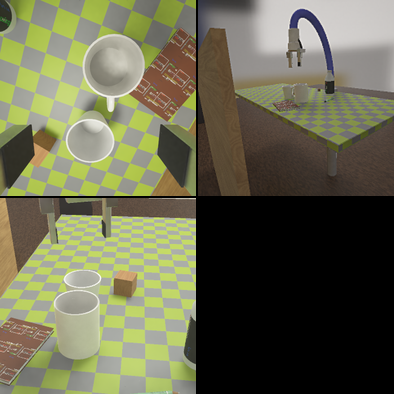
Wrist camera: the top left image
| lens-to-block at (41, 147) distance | 28.9 centimeters |
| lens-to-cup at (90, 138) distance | 31.4 centimeters |
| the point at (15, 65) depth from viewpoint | 29.9 centimeters |
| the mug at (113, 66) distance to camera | 29.3 centimeters |
